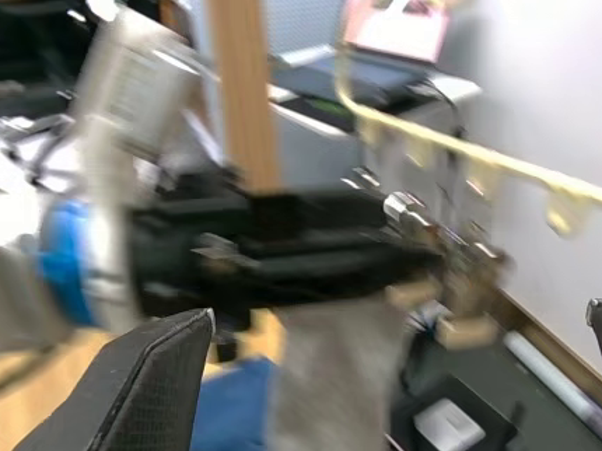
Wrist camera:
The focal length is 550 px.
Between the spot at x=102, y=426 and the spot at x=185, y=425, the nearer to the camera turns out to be the spot at x=102, y=426.
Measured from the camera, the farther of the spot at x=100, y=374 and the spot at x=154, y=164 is the spot at x=154, y=164.
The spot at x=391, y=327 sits 10 inches from the camera.
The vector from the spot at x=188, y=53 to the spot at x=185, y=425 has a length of 5 inches.
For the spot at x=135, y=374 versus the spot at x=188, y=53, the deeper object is the spot at x=188, y=53.
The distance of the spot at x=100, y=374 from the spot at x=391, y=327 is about 7 inches.
